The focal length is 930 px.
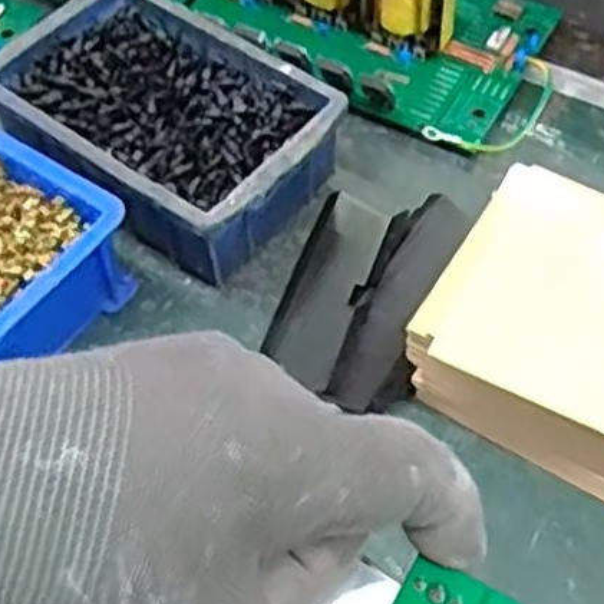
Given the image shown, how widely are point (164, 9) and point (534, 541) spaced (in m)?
0.296

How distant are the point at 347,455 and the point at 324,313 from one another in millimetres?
175

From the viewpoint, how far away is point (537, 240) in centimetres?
36.4

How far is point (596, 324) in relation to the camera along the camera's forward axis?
349 mm

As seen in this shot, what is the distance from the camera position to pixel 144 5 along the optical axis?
44.9 cm

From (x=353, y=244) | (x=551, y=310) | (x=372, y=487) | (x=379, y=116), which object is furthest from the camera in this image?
(x=379, y=116)

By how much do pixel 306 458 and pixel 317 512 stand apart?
1.4cm

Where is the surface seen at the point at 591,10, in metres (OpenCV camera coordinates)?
(0.164, -0.165, 0.514)

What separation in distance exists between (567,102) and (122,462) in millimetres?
346

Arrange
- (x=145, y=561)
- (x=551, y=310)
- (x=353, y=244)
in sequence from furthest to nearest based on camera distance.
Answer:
(x=353, y=244) → (x=551, y=310) → (x=145, y=561)

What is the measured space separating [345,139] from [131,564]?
296mm

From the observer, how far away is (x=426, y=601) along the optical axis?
0.248 metres

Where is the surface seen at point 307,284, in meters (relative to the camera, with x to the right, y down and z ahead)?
(0.003, -0.008, 0.406)

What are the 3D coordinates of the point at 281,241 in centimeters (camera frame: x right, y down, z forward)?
(-0.9, -2.8, 42.6)

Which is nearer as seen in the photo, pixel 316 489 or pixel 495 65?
pixel 316 489

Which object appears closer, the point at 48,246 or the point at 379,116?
the point at 48,246

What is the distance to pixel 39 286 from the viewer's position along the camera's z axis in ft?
1.142

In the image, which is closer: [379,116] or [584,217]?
[584,217]

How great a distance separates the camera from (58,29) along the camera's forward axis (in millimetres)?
436

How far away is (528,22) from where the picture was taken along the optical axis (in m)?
0.498

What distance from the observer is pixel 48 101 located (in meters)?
0.418

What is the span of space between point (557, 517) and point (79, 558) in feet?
0.691

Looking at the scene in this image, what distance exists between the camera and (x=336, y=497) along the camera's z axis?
221 millimetres
